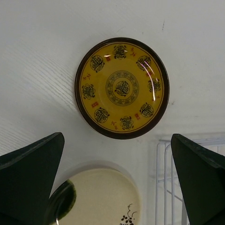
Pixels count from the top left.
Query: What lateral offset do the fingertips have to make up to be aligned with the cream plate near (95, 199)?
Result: Just about 38 millimeters left.
